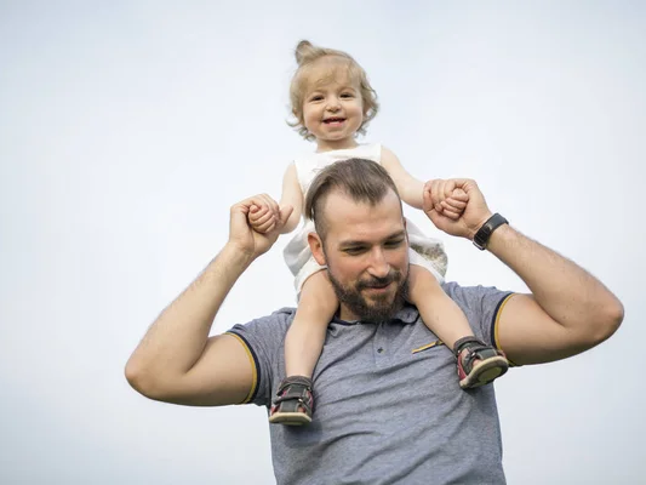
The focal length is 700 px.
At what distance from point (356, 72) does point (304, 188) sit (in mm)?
808

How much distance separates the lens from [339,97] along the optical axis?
13.6 feet

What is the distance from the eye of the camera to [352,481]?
3.01 meters

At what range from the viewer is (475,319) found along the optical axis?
11.4 feet

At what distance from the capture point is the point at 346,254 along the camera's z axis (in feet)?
11.2

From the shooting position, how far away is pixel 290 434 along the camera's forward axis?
3230mm

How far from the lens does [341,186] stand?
355 cm

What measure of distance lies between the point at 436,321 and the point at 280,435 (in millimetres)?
910

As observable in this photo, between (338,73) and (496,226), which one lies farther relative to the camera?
(338,73)

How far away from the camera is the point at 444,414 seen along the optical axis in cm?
315

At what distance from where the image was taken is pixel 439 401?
3.20 metres

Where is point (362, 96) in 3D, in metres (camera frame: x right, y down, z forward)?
(0.25, -0.92, 4.43)

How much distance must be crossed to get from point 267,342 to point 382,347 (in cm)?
57

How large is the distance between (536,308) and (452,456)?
821 millimetres

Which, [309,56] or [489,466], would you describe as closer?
[489,466]

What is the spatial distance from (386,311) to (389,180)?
668mm

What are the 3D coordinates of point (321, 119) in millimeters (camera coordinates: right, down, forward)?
(-7, -723, 4142)

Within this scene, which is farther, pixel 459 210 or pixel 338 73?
pixel 338 73

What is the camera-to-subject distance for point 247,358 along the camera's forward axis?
336 centimetres

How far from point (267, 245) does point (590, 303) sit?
62.0 inches

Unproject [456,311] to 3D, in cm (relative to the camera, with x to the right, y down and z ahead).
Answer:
(64, 33, 336)
